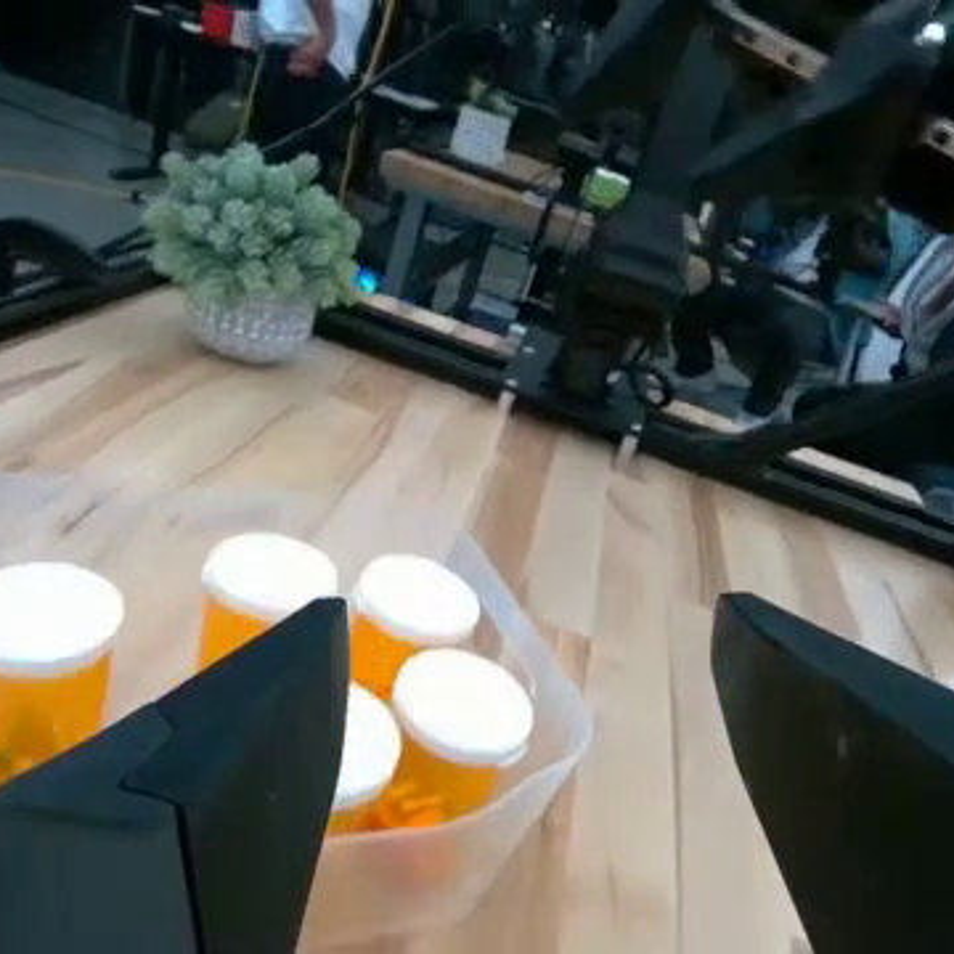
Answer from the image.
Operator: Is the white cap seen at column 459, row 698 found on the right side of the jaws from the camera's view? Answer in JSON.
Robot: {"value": false}
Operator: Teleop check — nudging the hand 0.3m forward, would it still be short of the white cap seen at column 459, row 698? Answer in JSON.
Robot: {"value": false}
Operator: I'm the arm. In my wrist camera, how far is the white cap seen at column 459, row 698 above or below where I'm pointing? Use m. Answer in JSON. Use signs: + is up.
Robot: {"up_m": -0.099}
